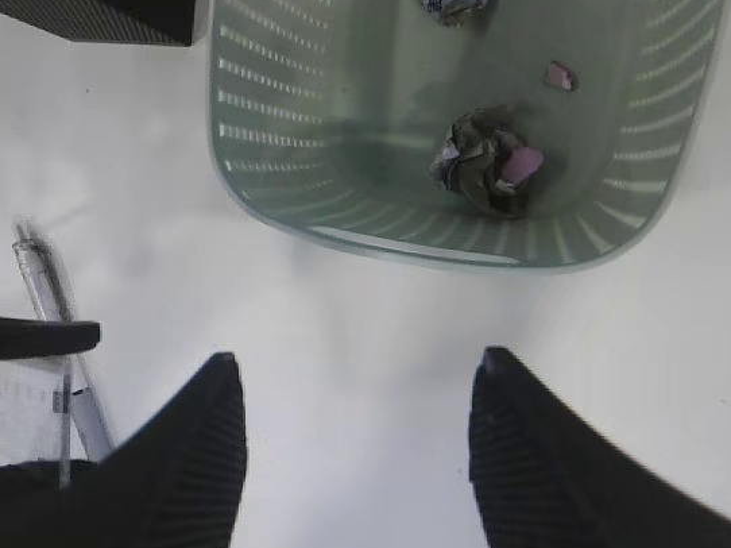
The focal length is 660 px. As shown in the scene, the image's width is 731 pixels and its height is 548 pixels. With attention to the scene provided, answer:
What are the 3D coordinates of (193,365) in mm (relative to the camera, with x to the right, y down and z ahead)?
(-85, 45, 331)

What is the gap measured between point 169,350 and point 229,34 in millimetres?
171

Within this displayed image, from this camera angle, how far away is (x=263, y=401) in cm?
32.2

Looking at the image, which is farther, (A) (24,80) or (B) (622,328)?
(A) (24,80)

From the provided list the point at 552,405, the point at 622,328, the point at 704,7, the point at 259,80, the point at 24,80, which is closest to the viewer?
the point at 552,405

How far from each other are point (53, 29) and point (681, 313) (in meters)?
0.31

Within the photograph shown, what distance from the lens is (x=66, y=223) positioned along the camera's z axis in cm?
34.6

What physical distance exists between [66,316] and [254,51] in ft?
0.61

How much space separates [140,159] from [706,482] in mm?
292

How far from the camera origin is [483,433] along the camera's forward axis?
0.363 feet

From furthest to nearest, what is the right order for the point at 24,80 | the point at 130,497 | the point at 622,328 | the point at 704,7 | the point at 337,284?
1. the point at 24,80
2. the point at 337,284
3. the point at 622,328
4. the point at 704,7
5. the point at 130,497

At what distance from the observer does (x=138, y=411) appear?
1.121 feet

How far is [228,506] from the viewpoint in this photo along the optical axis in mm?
109

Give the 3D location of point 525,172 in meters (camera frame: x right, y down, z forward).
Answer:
(0.063, -0.040, 0.260)

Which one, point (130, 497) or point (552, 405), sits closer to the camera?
point (130, 497)

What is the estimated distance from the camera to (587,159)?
0.27 metres

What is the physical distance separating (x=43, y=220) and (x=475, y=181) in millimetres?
231

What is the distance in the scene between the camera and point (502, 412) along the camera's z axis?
10.0 centimetres

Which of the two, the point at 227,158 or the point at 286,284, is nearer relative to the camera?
the point at 227,158

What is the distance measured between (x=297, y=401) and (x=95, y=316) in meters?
0.12

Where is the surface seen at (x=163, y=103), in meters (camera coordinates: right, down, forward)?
(-0.101, -0.085, 0.326)

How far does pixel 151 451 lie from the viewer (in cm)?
8.5

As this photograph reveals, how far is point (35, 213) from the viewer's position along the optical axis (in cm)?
35.1
